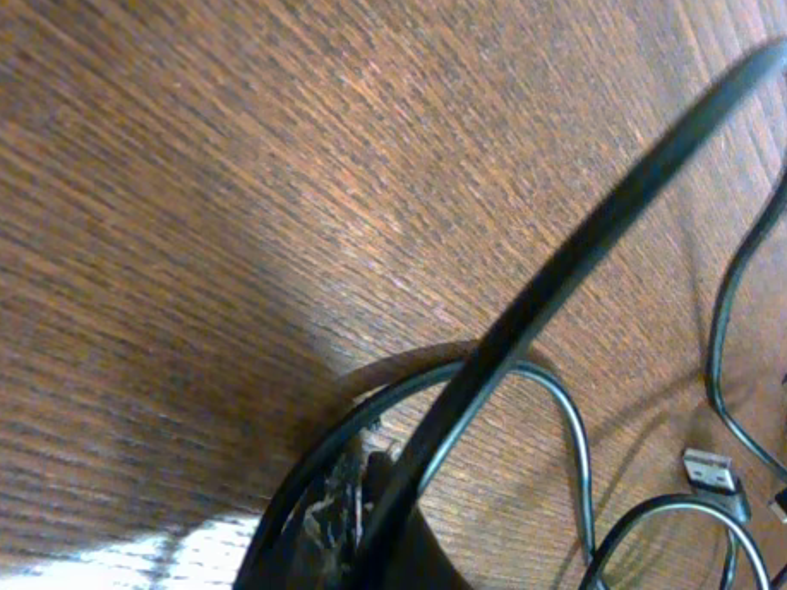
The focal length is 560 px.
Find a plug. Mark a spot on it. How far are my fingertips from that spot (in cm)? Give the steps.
Where the fingertips would meet: at (364, 479), depth ≈ 9.5 cm
Plug: at (708, 469), depth ≈ 17.0 cm
Ahead = object depth - fingertip depth = 17.0 - 9.5 = 7.5 cm
Right of the fingertips ≈ 10.6 cm
Down from the fingertips ≈ 2.4 cm
Distance = √(ahead² + right² + down²) = √(7.5² + 10.6² + 2.4²) = 13.2 cm
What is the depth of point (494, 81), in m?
0.093
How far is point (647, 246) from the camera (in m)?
0.130
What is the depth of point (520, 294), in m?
0.108
